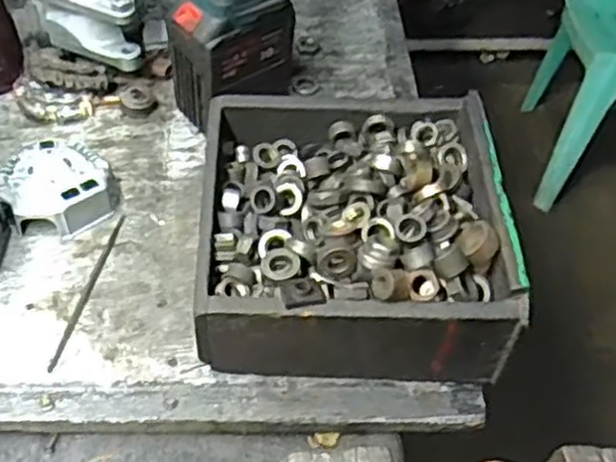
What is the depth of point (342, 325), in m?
0.597
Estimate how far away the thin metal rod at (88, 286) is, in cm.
67.4
